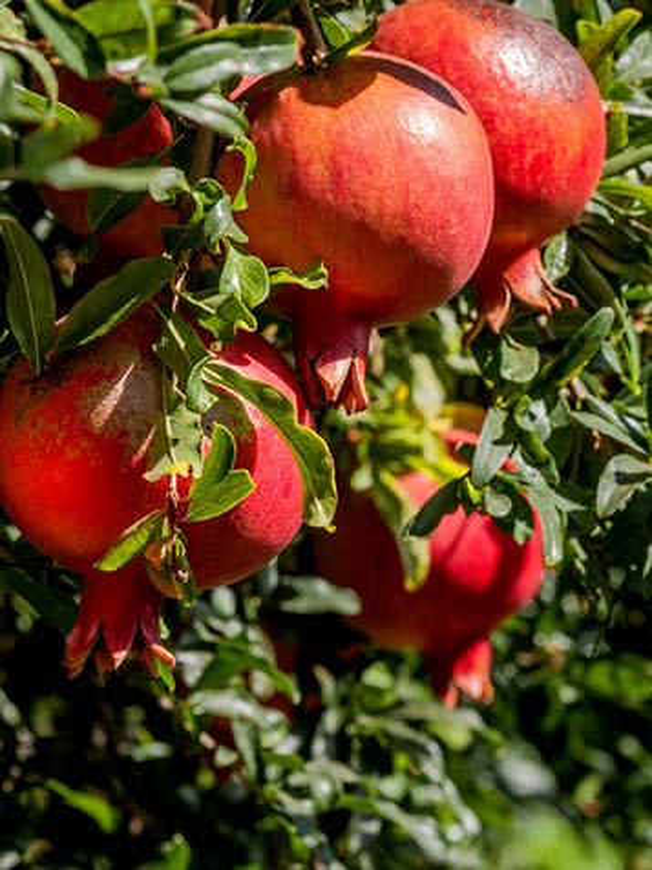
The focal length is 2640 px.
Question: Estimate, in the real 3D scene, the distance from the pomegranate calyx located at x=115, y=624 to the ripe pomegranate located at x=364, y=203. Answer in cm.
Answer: ~15.5 cm.

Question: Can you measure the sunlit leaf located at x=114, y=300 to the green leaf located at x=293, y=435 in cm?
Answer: ~7.0 cm.

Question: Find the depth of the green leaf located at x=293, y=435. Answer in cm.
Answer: ~82.7 cm.

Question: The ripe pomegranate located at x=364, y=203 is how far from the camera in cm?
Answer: ~82.1 cm.

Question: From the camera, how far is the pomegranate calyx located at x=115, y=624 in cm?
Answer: ~83.8 cm.

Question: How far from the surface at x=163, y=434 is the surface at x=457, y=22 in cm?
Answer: ~20.2 cm.

